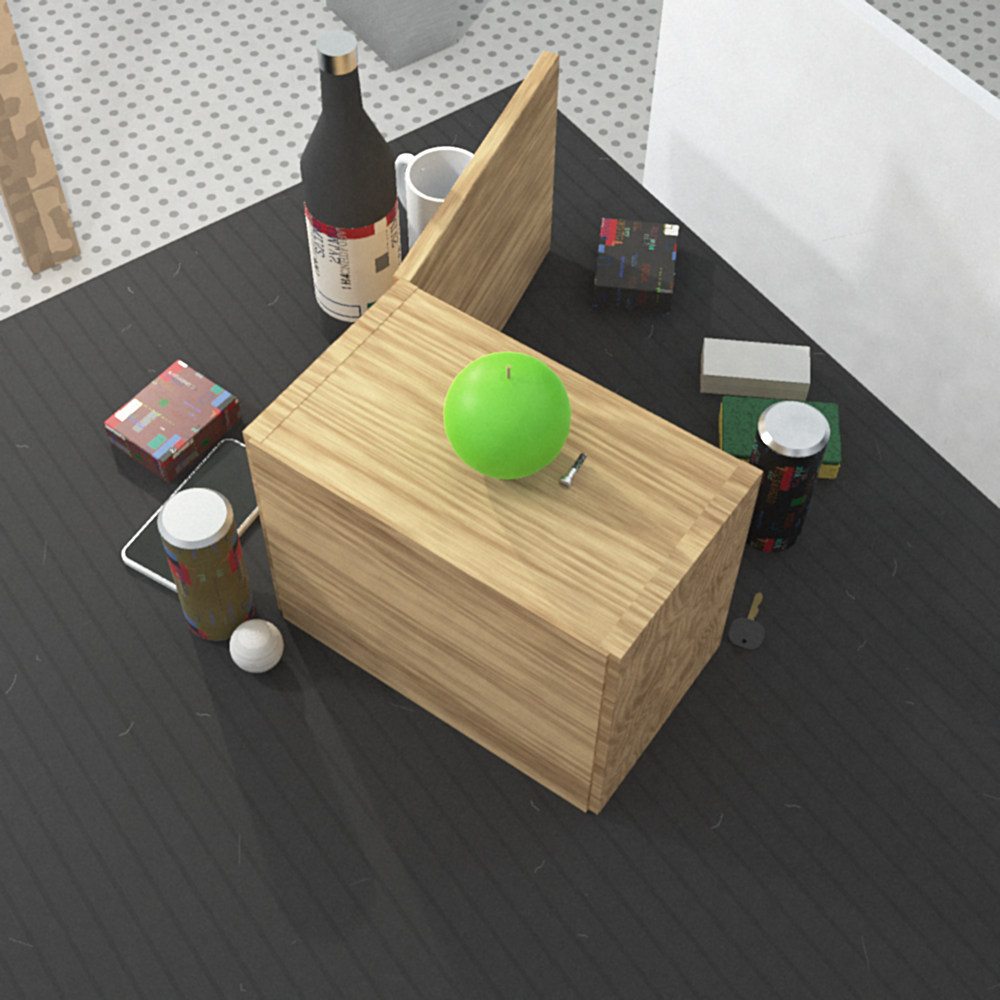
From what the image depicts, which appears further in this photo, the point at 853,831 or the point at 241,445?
the point at 241,445

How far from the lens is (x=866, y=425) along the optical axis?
51.40 inches

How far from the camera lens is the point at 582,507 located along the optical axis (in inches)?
38.53

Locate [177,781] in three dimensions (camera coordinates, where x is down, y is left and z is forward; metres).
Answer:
(0.204, 0.233, 1.106)

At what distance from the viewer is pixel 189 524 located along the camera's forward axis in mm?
1076

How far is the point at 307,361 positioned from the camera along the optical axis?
1.34 metres

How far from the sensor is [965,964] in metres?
1.03

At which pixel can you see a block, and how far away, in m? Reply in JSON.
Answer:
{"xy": [755, 369], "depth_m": 1.310}

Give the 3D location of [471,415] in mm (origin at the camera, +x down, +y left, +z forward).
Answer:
(-52, 18, 941)

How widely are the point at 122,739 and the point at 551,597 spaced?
0.38m

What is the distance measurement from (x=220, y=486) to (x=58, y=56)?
2.05 metres

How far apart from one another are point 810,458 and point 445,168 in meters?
0.45

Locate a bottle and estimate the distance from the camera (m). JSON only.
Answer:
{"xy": [348, 194], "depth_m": 1.197}

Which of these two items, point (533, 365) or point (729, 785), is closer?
point (533, 365)

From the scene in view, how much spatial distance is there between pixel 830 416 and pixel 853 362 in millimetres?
406

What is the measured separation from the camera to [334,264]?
126.3 centimetres

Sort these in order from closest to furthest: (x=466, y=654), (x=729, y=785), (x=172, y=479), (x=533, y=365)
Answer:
(x=533, y=365) < (x=466, y=654) < (x=729, y=785) < (x=172, y=479)

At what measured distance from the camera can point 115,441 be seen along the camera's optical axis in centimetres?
127.5

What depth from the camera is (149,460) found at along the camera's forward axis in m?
1.25
